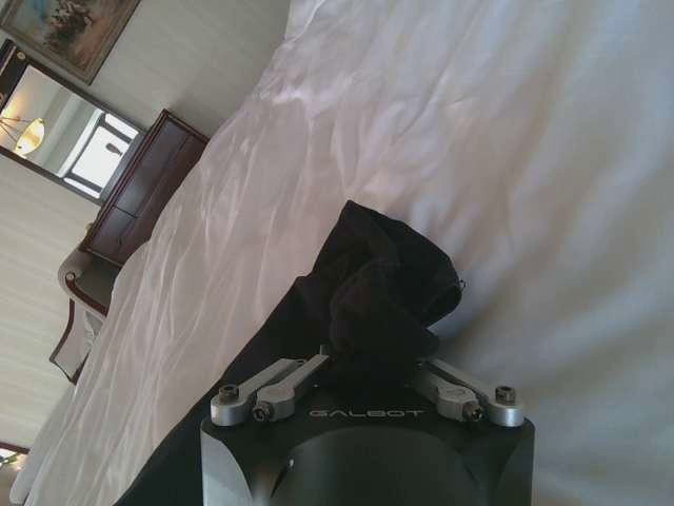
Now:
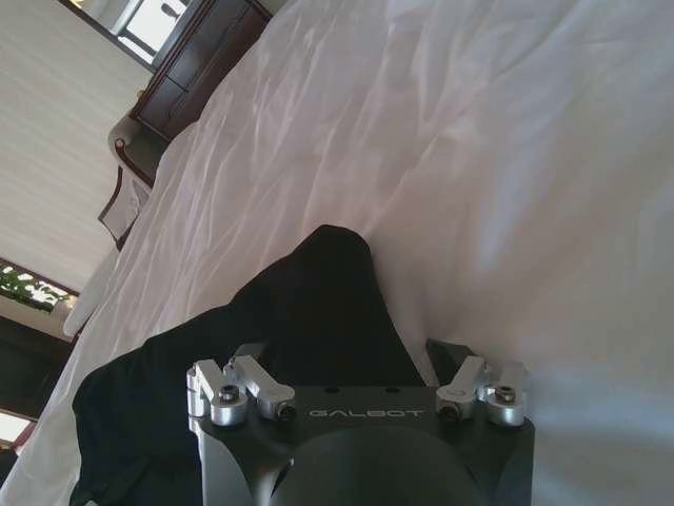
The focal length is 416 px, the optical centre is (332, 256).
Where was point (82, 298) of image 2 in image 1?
[33, 453]
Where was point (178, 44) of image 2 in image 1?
[124, 177]
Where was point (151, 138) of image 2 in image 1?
[102, 267]
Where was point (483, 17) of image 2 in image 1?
[377, 102]
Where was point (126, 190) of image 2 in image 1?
[79, 323]
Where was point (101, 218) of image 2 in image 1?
[53, 359]
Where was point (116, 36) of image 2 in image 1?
[62, 178]
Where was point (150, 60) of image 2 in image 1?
[97, 195]
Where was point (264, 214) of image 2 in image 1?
[222, 296]
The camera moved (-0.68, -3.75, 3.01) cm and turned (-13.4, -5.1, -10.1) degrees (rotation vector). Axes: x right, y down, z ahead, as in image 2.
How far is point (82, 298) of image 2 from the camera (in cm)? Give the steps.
Match in image 1: (33, 453)
Lens distortion: small
Without the rotation = (33, 453) rotated by (13.4, 5.1, 10.1) degrees = (84, 292)
Shift in y = 292 - 298 = -6 px, too small to triangulate
Depth ≈ 351.1 cm
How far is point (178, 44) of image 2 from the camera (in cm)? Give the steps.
Match in image 1: (124, 177)
Lens distortion: small
Without the rotation = (124, 177) rotated by (13.4, 5.1, 10.1) degrees = (179, 40)
Shift in y = 40 - 44 = -4 px, too small to triangulate
Depth ≈ 267.5 cm
